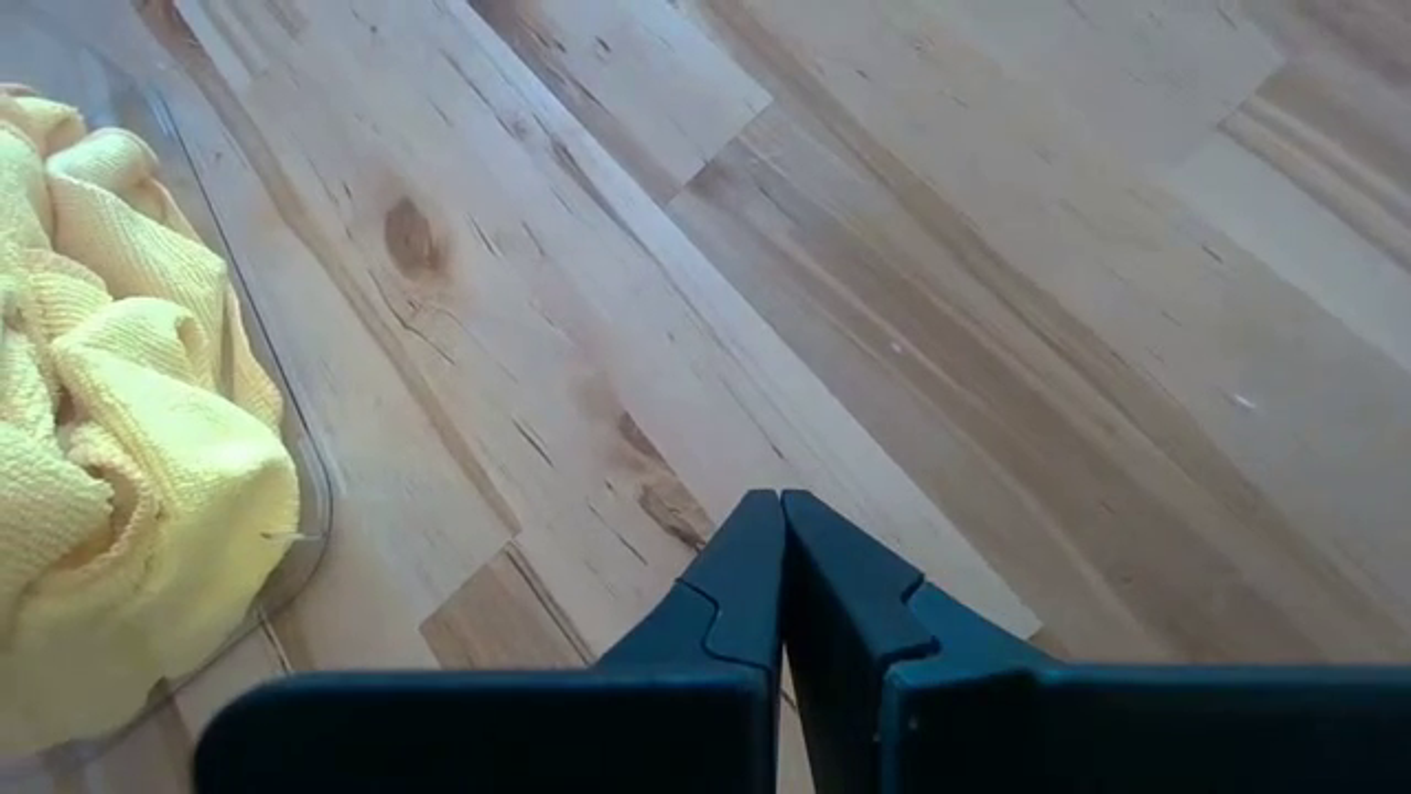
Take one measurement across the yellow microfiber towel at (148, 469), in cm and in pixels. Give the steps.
Actual size ~ 18.9 cm
Opposite edges: (148, 148), (148, 693)
Apparent size = 693 - 148 = 545 px
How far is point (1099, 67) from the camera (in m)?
0.174
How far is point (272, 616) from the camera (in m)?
0.224
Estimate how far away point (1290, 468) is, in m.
0.148
